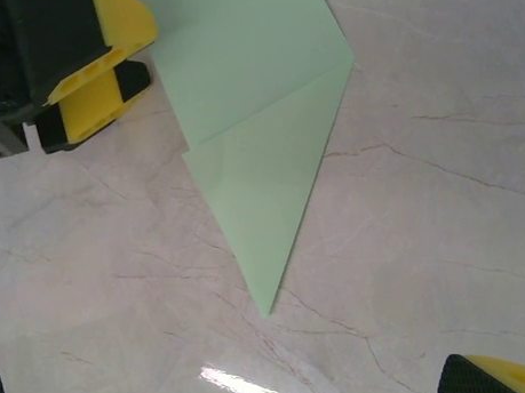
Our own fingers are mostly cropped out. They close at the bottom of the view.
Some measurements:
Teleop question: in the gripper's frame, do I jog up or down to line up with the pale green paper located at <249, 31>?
up
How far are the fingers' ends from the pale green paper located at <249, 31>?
approximately 20.0 centimeters
